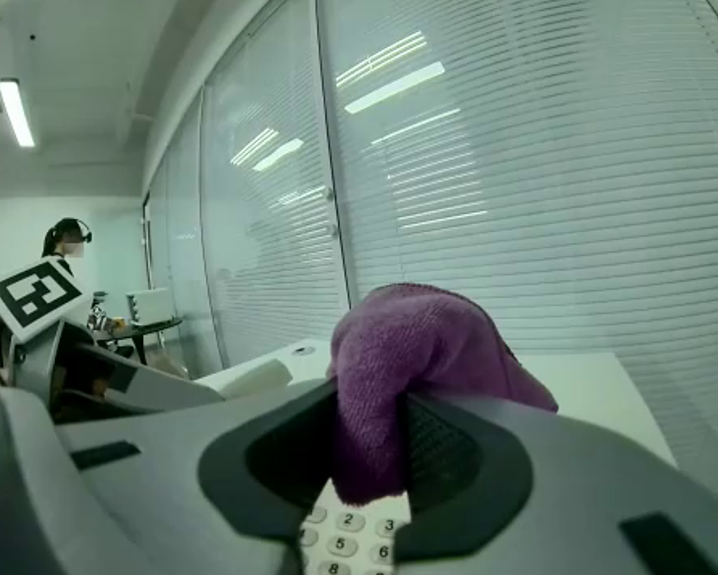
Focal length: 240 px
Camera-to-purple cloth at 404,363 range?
The depth is 3.8 in.
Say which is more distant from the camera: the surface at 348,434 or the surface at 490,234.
The farther one is the surface at 490,234.
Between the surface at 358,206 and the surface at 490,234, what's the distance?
It's about 13.7 in.
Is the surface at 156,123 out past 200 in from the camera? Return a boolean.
false
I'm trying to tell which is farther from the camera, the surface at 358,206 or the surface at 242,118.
the surface at 242,118
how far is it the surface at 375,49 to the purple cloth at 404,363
roughly 31.6 in
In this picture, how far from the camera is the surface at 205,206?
Its depth is about 49.5 in.
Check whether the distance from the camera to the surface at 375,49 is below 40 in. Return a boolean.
true
